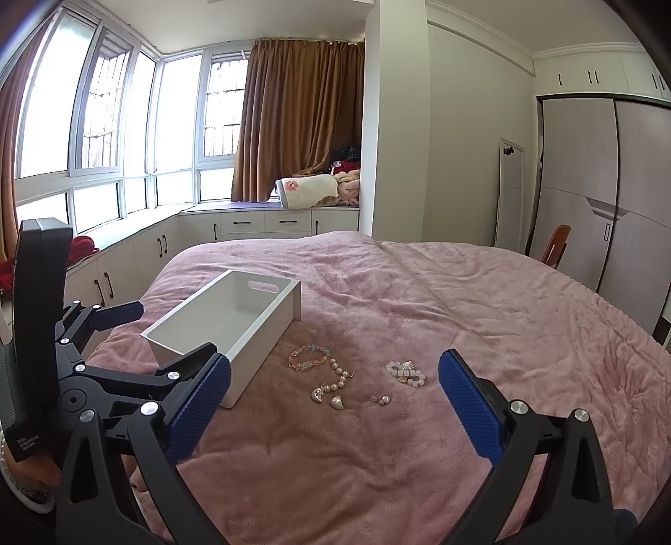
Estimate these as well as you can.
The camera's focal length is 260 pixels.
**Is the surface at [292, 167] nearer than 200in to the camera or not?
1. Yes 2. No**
1

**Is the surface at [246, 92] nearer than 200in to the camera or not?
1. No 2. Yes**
2

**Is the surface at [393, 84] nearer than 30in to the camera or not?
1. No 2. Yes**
1

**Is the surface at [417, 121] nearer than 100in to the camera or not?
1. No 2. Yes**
2

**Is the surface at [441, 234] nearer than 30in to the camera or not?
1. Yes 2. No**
2

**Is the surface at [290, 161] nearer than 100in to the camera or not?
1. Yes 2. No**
1

